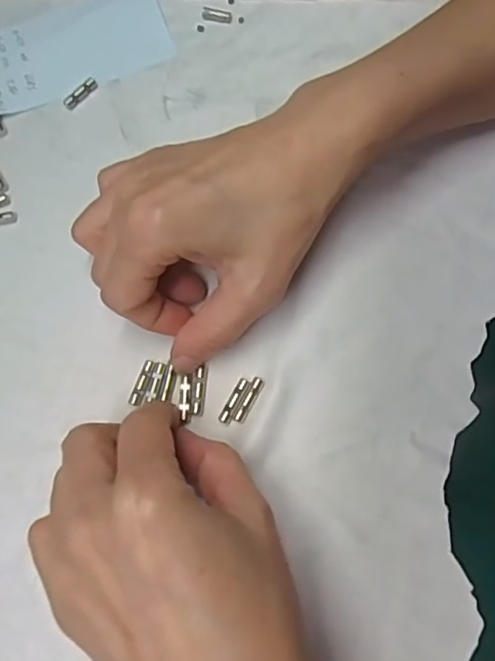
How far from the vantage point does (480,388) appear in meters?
0.237

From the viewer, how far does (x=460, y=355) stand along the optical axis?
0.242 m

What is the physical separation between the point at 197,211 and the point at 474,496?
154mm

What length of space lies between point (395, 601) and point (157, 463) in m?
0.113

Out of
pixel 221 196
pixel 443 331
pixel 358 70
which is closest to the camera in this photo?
pixel 221 196

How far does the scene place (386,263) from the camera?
0.837 feet

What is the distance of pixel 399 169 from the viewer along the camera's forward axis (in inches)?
10.45

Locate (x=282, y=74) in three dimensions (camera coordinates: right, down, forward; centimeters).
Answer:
(1.8, -13.2, 28.7)

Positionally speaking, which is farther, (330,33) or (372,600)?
(330,33)

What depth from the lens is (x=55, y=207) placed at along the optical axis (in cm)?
27.6

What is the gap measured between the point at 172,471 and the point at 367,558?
3.80 inches

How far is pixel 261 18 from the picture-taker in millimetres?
296

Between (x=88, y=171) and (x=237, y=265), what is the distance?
0.368 ft

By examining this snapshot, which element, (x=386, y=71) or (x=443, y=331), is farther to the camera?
(x=443, y=331)

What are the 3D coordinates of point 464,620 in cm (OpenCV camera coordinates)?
(8.0, 10.7, 21.6)

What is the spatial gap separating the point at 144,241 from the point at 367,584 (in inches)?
6.10

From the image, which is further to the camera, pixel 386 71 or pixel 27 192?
pixel 27 192

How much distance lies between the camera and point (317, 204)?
209 millimetres

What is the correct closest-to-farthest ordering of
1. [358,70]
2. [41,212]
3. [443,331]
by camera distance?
[358,70], [443,331], [41,212]

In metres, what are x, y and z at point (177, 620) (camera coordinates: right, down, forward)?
(-0.020, 0.080, 0.161)

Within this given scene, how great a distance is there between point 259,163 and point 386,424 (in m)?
0.117

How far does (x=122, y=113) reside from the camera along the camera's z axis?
0.942ft

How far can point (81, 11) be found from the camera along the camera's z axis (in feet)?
0.999
